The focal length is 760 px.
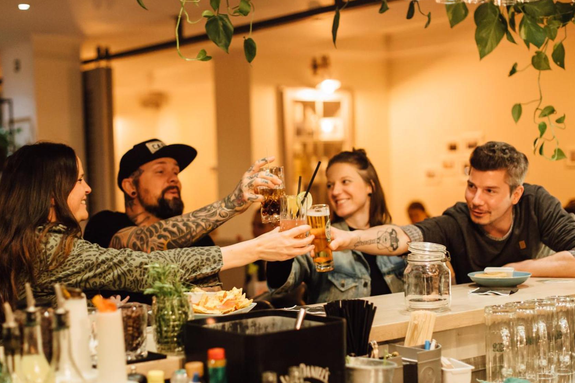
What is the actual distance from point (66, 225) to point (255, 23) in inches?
180

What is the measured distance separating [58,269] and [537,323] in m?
1.50

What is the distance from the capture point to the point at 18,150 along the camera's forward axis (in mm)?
2606

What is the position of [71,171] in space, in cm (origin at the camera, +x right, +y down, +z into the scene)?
(-74, -7, 258)

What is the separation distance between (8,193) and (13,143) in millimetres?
5592

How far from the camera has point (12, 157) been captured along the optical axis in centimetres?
259

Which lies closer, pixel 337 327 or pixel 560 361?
pixel 337 327

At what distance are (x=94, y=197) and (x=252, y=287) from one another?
97.2 inches

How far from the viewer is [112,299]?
1.67 metres

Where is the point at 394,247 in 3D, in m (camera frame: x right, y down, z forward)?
(0.46, 0.24, 3.26)

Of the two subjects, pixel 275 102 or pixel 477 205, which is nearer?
pixel 477 205

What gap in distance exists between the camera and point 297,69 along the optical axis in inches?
344

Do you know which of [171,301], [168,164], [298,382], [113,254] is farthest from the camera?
[168,164]

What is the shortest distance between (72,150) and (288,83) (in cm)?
613

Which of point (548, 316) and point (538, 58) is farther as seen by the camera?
point (538, 58)

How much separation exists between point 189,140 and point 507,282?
8.36 metres

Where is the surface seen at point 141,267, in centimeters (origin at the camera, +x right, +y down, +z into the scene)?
(-45, 24, 235)

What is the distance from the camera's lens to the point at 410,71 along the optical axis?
9.20 m

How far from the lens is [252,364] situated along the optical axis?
157 cm

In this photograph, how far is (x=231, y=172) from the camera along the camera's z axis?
27.1 ft

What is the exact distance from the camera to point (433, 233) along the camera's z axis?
342 cm

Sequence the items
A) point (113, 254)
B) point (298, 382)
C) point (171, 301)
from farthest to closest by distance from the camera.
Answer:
point (113, 254), point (171, 301), point (298, 382)

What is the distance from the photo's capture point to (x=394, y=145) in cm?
943
